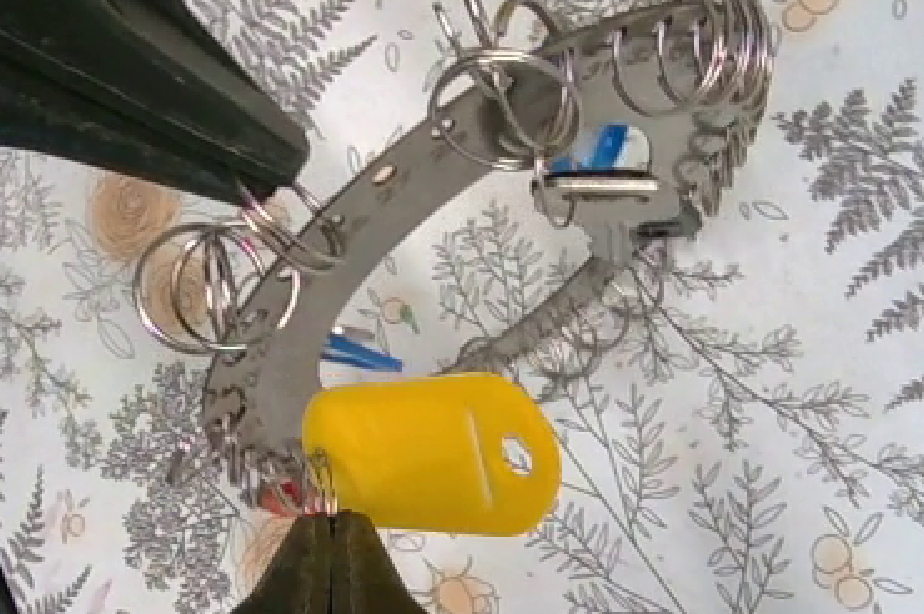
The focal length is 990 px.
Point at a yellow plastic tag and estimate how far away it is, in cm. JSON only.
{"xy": [445, 453], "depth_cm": 13.2}
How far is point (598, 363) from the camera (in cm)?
27.8
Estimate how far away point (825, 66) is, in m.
0.260
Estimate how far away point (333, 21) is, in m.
0.330
